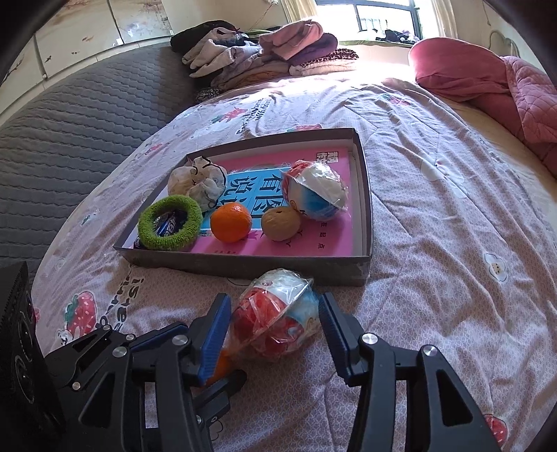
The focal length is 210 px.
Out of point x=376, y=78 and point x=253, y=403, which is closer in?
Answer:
point x=253, y=403
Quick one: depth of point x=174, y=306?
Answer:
about 17.4 centimeters
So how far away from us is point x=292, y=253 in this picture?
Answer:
about 18.1 centimeters
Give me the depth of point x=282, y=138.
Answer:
about 29.9 centimeters
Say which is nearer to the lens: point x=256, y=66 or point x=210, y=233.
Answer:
point x=210, y=233
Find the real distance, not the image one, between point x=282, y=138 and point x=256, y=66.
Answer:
about 104.4 centimeters
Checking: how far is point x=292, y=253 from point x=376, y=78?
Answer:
about 76.8 centimeters
